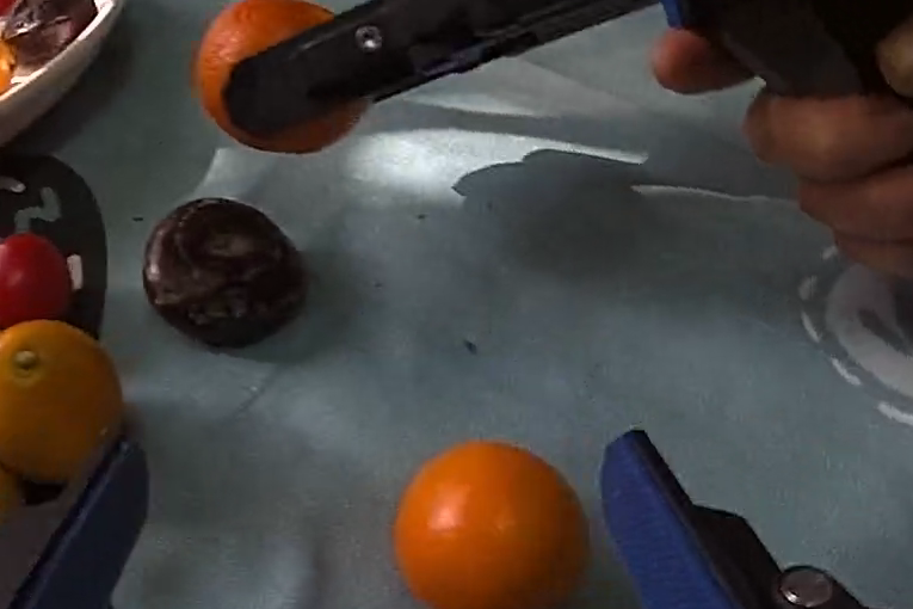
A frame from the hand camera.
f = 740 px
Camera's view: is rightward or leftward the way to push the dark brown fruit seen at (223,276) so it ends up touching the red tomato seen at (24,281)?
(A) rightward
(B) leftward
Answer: B
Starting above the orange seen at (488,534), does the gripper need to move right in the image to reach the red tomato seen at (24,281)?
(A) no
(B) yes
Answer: A
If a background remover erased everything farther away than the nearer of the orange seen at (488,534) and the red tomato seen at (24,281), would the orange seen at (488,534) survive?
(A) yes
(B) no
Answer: A
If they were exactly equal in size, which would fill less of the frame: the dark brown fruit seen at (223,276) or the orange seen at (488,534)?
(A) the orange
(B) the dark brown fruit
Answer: B
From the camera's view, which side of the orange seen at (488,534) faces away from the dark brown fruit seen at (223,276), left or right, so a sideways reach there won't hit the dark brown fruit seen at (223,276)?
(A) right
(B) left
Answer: A
